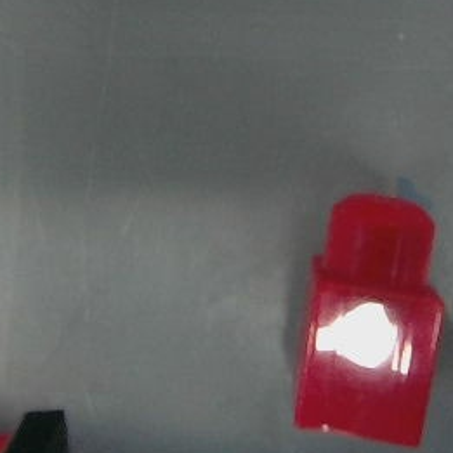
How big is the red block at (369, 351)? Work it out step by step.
Actual size ≈ 5.9 cm
Edges: (357, 434), (392, 199)
Size in the image = √((392 − 357)² + (434 − 199)²) = 238 px
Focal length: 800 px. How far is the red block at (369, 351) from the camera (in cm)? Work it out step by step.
Distance from the camera = focal length × actual size ÷ size in the image = 800 × 5.9 ÷ 238 = 19.8 cm
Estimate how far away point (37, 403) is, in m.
0.233
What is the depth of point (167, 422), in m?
0.232
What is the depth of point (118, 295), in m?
0.229
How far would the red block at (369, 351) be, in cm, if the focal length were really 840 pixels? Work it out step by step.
Distance from the camera = focal length × actual size ÷ size in the image = 840 × 5.9 ÷ 238 = 20.8 cm
